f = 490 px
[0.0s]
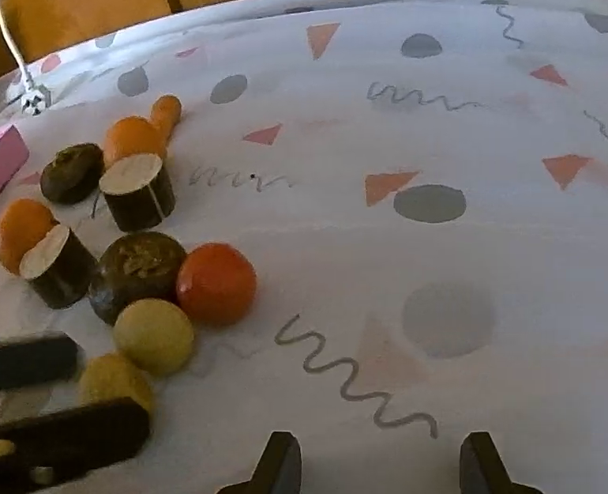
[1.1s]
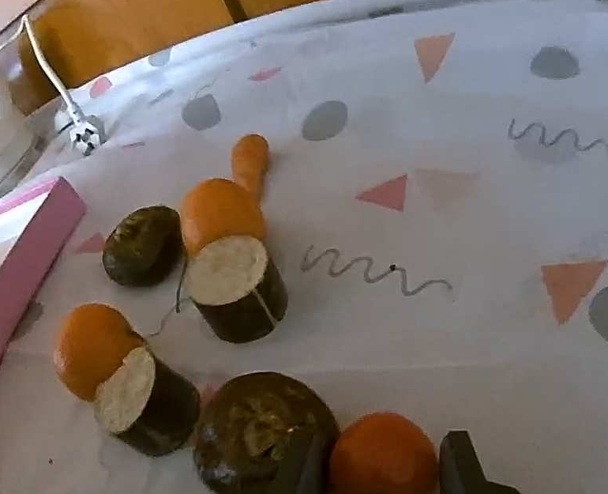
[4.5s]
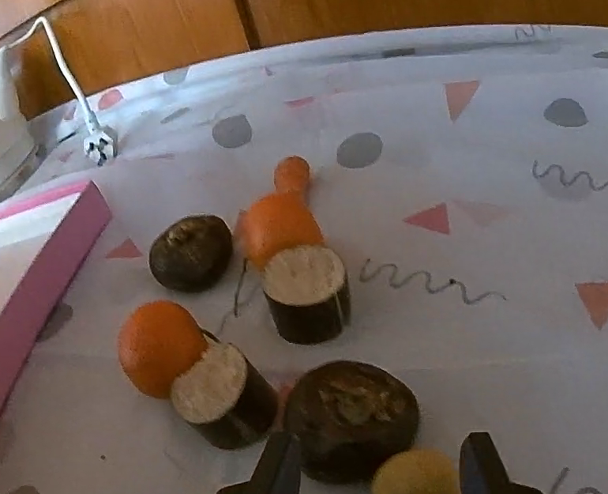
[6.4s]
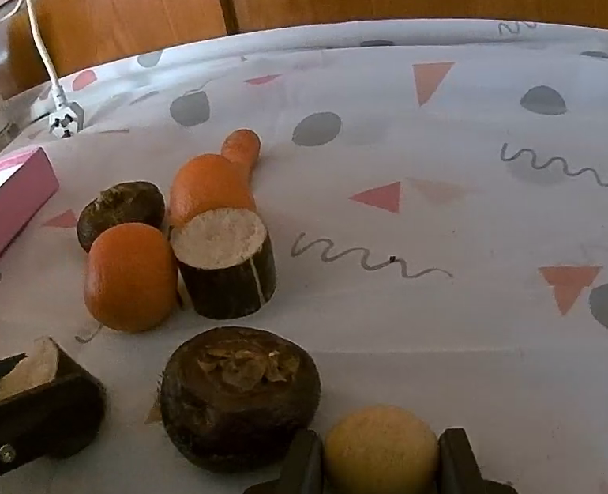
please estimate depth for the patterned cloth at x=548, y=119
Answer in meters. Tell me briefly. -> Maybe 0.252 m.
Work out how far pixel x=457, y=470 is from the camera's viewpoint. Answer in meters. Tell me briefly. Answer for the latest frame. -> That's 0.090 m.
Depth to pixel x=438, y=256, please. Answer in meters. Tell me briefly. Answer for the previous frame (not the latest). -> It's roughly 0.219 m from the lens.
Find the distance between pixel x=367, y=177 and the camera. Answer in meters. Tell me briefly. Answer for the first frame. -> I'd say 0.224 m.
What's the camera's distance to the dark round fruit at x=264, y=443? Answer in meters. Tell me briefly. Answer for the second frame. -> It's about 0.125 m away.
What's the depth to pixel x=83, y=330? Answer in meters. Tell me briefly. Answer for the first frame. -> Roughly 0.190 m from the viewpoint.
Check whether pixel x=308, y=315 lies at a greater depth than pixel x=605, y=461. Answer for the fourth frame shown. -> Yes
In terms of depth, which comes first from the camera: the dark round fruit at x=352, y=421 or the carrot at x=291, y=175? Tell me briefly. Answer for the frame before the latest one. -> The dark round fruit.
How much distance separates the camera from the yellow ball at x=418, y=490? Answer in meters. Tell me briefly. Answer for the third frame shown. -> About 0.118 m from the camera.
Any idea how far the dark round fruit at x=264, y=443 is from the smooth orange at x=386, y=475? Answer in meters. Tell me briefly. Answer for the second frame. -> Somewhere around 0.037 m.
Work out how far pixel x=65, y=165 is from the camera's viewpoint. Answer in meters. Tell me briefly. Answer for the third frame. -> 0.460 m from the camera.
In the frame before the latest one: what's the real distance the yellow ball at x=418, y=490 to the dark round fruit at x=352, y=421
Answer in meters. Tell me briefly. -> My estimate is 0.031 m.
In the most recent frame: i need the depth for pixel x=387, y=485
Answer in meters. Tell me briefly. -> The depth is 0.099 m.
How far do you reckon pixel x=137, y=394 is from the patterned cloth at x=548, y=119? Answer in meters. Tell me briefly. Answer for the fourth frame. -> Roughly 0.253 m in a straight line.
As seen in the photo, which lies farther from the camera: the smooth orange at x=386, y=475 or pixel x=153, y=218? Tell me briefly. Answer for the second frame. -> That would be pixel x=153, y=218.
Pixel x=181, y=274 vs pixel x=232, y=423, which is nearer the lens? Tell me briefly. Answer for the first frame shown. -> pixel x=232, y=423
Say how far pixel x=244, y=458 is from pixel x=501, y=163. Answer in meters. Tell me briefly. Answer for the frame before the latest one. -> About 0.209 m, straight-line.
